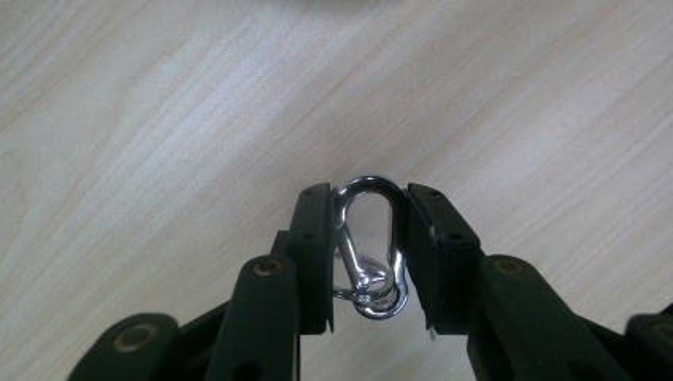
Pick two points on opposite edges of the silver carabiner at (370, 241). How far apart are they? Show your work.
Real span ≈ 4.9 cm
Edge pixels: (370, 177), (370, 318)
Span in the image = 318 - 177 = 141 px
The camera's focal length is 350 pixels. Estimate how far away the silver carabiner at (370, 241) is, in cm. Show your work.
Depth = focal length * real span / span in the image = 350 * 4.9 / 141 = 12.2 cm
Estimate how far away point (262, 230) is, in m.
0.144
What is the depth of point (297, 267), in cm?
7.7
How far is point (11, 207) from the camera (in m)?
0.131
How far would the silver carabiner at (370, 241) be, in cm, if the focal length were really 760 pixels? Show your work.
Depth = focal length * real span / span in the image = 760 * 4.9 / 141 = 26.4 cm
